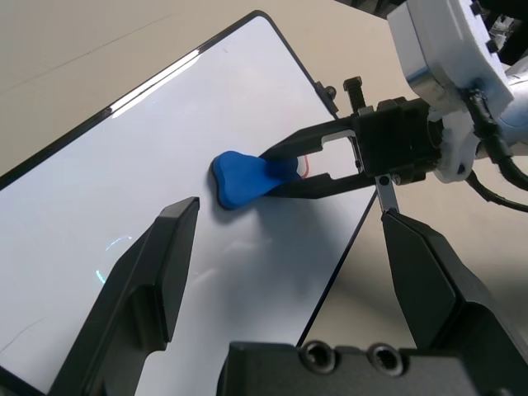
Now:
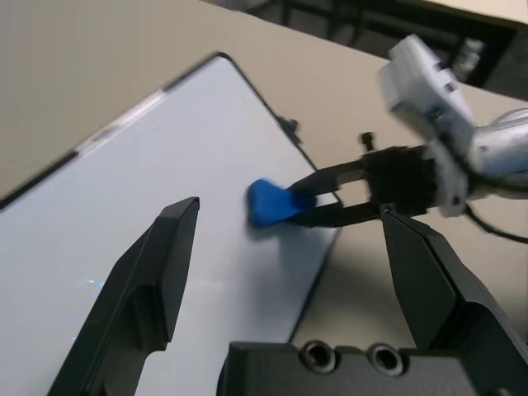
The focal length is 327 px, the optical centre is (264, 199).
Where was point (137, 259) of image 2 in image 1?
on the gripper
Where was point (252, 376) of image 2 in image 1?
on the gripper
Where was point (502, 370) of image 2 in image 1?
on the gripper
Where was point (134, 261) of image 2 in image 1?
on the gripper
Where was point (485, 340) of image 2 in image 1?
on the gripper
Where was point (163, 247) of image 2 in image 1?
on the gripper
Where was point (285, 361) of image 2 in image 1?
on the gripper
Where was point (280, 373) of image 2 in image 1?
on the gripper
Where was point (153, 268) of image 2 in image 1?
on the gripper
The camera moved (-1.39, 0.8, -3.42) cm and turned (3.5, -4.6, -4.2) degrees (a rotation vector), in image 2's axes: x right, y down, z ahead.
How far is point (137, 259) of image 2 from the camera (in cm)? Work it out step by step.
In image 1: it moves with the camera, so can't triangulate
Depth ~ 8.4 cm
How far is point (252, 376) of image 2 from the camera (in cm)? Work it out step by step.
In image 1: it moves with the camera, so can't triangulate
Depth ~ 5.5 cm
